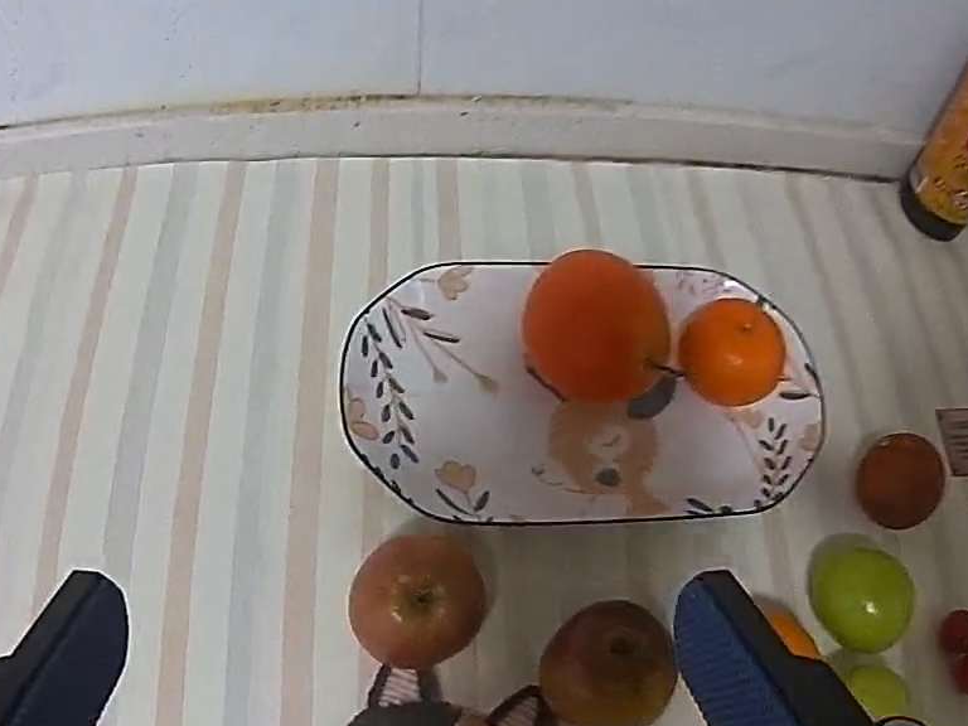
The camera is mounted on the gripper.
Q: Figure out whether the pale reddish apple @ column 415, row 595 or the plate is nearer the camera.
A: pale reddish apple
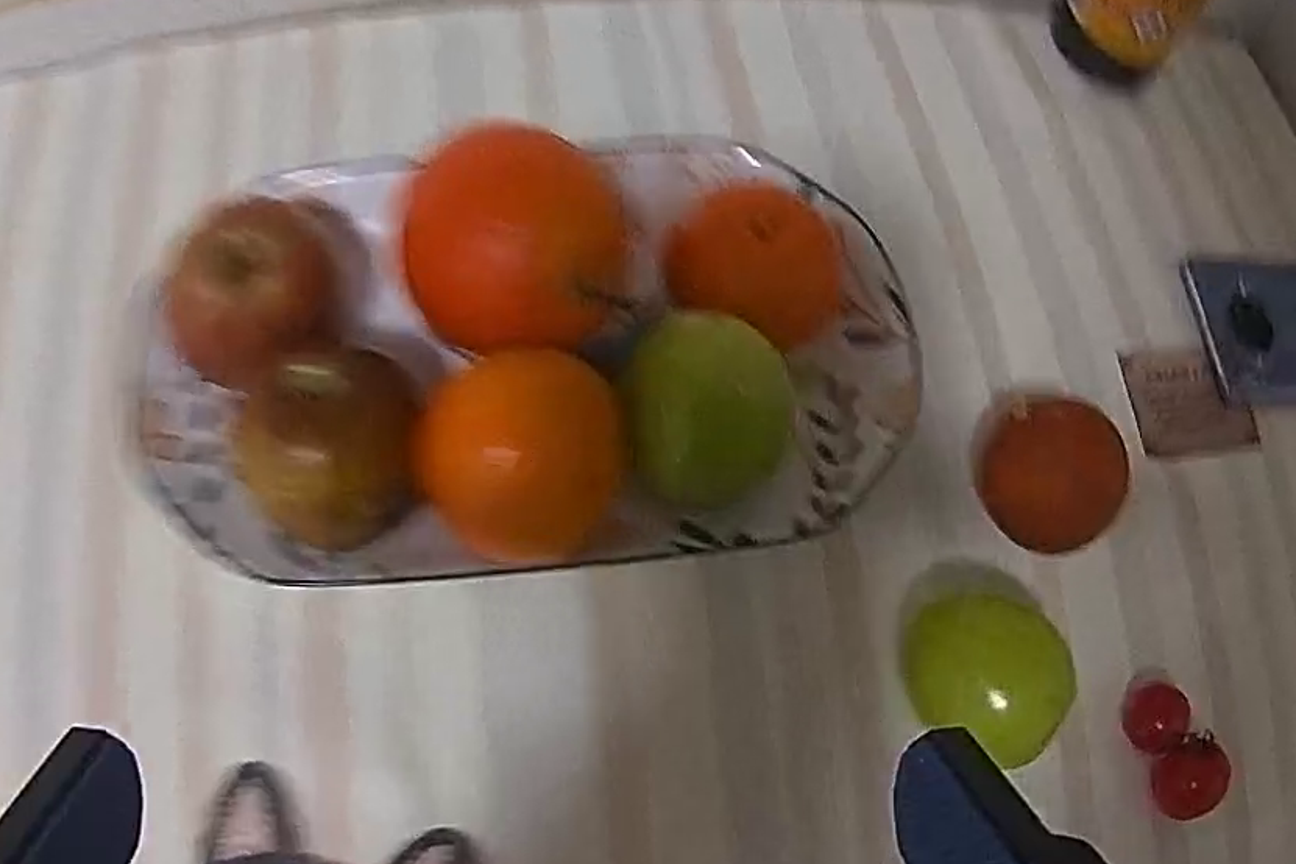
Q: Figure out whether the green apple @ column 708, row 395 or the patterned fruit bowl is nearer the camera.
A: green apple
